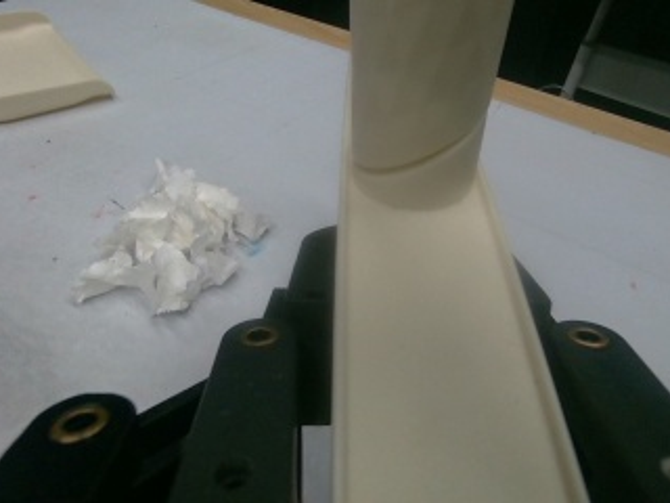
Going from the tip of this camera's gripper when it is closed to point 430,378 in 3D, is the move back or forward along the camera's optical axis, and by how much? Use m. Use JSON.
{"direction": "back", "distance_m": 0.043}

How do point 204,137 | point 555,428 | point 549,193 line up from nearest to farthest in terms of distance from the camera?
point 555,428, point 549,193, point 204,137

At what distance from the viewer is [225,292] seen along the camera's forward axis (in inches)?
8.97

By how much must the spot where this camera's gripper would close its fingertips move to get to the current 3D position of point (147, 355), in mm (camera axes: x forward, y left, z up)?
(89, 96, -38)

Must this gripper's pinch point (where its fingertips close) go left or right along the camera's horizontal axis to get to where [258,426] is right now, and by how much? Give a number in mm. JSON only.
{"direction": "left", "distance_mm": 25}

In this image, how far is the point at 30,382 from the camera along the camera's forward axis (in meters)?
0.190

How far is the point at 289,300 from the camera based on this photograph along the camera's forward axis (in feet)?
0.278

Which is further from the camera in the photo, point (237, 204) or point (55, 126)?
point (55, 126)

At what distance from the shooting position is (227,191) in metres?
0.282

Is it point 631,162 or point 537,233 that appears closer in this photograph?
point 537,233

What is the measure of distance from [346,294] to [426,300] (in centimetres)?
1.4

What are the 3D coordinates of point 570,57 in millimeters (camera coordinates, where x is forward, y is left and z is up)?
(1457, -782, 643)

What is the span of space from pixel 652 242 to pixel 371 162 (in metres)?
0.254

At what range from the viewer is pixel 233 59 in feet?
1.409

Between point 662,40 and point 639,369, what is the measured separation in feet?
5.443

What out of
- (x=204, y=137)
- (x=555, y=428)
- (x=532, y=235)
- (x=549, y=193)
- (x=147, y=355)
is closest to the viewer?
(x=555, y=428)

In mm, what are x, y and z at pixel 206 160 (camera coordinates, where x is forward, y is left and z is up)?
(309, 86, 61)

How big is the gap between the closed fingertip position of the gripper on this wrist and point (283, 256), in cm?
14.1

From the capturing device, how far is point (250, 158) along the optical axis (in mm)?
313

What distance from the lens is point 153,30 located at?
1.548ft

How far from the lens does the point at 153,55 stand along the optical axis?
16.82 inches

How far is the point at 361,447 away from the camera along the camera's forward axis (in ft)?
0.204

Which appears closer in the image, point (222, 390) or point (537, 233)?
point (222, 390)

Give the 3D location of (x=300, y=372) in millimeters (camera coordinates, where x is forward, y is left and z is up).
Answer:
(70, 5, -18)

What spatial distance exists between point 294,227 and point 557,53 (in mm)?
1583

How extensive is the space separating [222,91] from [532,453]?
0.379 metres

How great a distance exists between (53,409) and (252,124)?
30.6 centimetres
